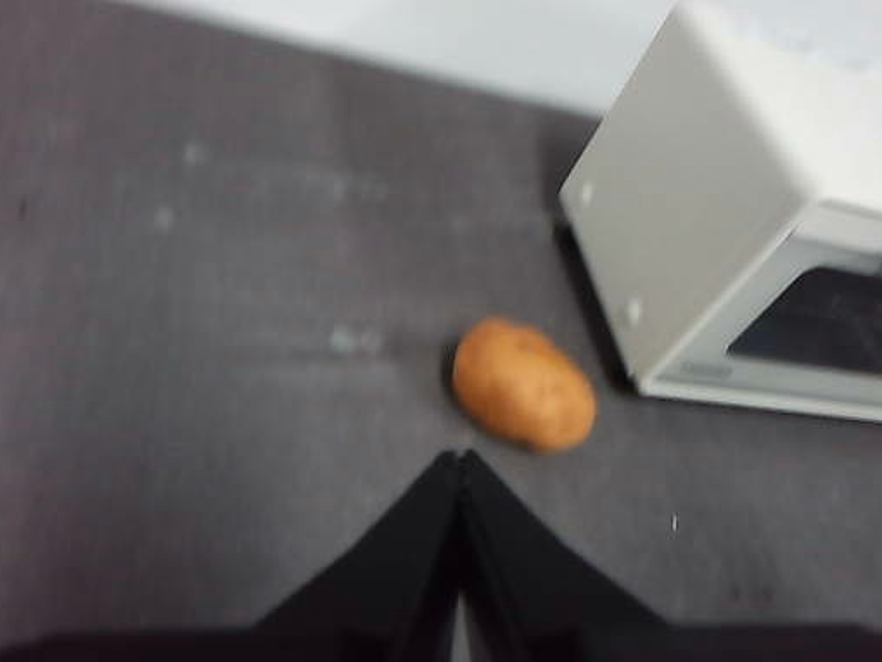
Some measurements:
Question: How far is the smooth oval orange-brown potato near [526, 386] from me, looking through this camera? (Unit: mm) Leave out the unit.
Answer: 453

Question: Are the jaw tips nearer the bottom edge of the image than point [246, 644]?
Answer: no

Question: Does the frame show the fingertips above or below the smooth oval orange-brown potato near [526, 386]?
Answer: below

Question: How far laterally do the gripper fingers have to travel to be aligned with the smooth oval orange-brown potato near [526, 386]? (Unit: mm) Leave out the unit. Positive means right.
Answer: 39

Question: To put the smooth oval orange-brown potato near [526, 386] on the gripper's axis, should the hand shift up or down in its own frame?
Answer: down

